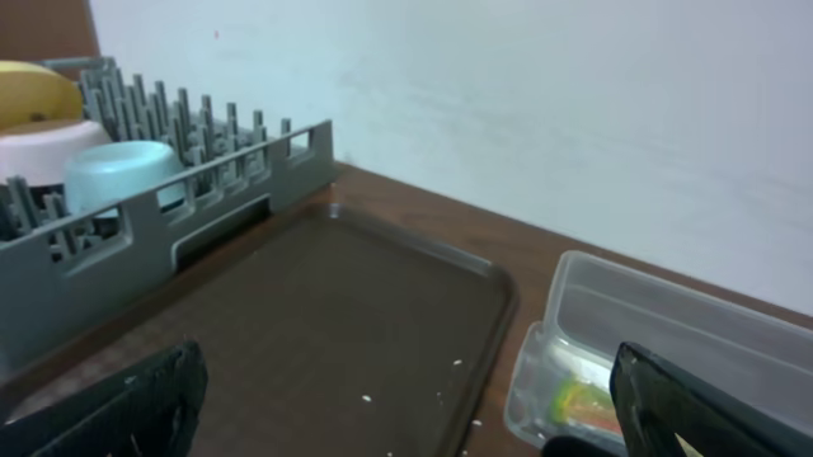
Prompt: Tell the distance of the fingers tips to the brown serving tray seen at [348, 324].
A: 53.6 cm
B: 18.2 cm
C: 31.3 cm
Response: C: 31.3 cm

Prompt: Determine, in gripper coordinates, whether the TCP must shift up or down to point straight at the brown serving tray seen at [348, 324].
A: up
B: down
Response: B: down

